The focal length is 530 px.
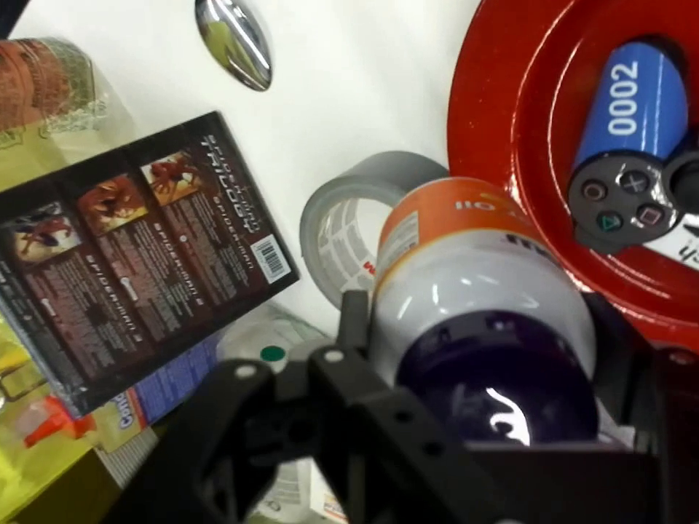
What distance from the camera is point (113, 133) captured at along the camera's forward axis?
0.44 meters

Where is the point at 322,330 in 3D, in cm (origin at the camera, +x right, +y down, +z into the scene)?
(-2.2, 5.6, 43.3)

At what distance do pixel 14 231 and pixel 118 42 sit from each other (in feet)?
0.58

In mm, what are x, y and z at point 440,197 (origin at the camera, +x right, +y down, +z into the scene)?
(30, -21, 173)

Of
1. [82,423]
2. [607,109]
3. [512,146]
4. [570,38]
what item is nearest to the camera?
[607,109]

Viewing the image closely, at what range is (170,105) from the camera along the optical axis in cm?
41.6

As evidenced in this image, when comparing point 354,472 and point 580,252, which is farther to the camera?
point 580,252

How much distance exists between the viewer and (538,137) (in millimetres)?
273

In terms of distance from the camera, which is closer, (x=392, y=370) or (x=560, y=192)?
(x=392, y=370)

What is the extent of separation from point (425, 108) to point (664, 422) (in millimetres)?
248

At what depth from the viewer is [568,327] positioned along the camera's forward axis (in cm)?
13.2

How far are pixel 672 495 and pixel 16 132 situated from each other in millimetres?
459

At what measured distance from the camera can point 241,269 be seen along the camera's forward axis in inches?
15.42

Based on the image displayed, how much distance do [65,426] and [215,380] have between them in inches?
14.27

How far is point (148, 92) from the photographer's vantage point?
1.384 feet

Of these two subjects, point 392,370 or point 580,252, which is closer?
point 392,370

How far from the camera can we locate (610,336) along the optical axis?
5.46 inches

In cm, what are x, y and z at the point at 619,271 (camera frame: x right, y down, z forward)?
(14.7, 0.5, 28.2)

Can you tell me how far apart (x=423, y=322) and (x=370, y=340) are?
0.73 inches

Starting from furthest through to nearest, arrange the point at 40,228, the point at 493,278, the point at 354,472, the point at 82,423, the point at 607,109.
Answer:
the point at 82,423 > the point at 40,228 > the point at 607,109 > the point at 493,278 > the point at 354,472

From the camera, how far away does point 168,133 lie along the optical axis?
0.37 meters

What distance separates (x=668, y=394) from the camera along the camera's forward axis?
0.326 feet

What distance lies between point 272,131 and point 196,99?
0.229 feet
